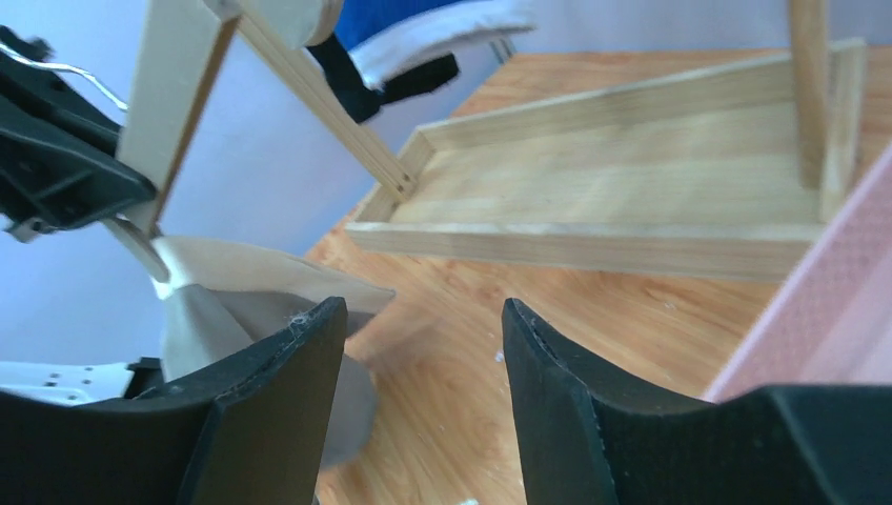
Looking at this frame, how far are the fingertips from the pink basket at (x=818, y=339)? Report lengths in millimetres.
301
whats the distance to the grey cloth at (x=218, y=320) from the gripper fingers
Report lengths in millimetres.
202
